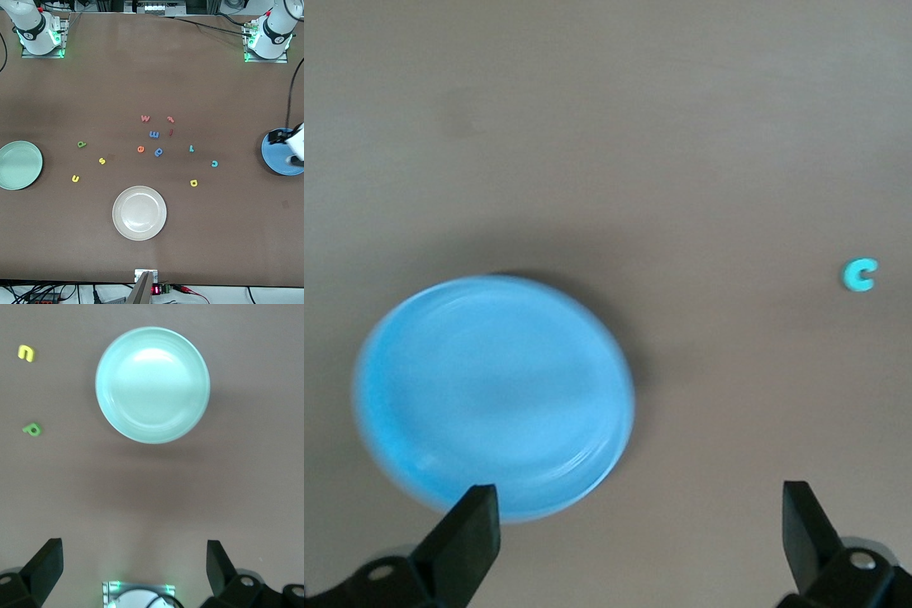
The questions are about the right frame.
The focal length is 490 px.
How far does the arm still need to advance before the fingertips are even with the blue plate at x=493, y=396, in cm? approx. 22.2 cm
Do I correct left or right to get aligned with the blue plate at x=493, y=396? left
